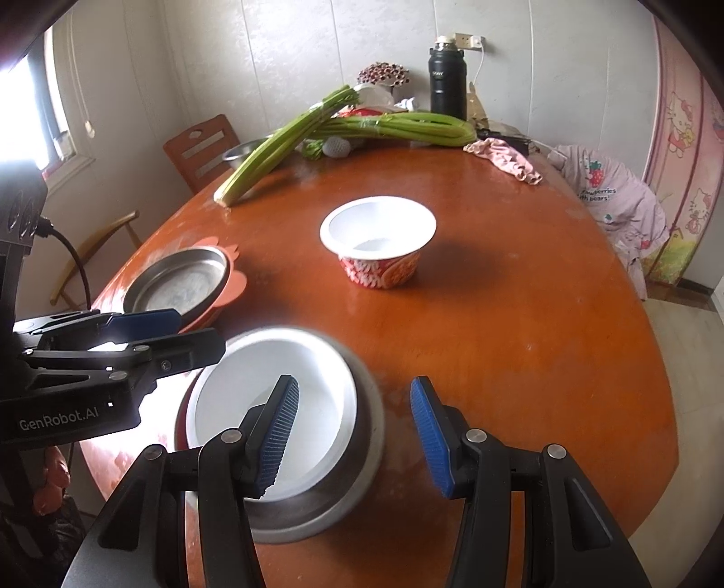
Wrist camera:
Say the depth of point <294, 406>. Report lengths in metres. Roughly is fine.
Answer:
About 0.11 m.
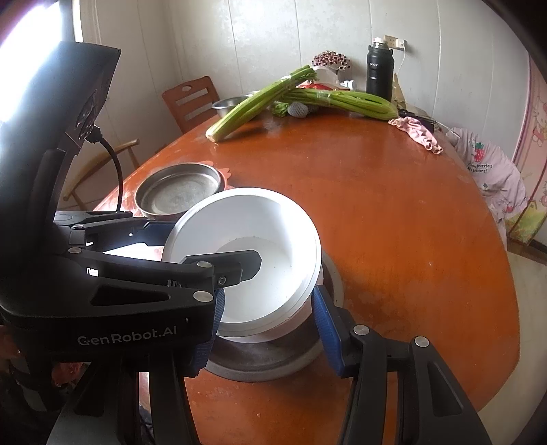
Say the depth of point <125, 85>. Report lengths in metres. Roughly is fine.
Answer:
About 0.77 m.
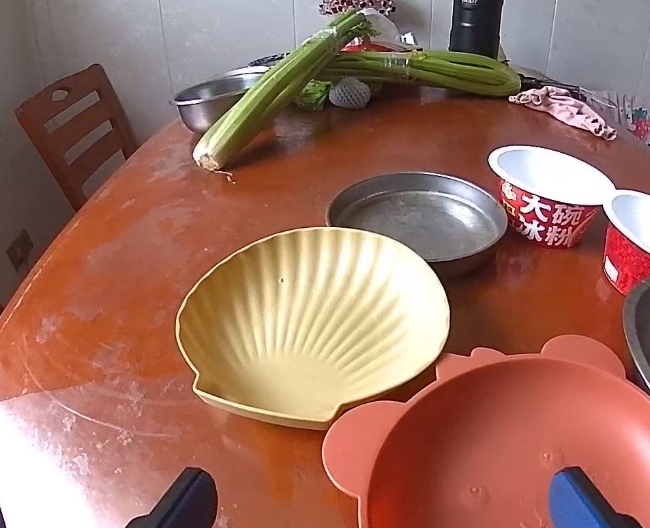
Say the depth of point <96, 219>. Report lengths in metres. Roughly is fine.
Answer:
About 0.43 m.
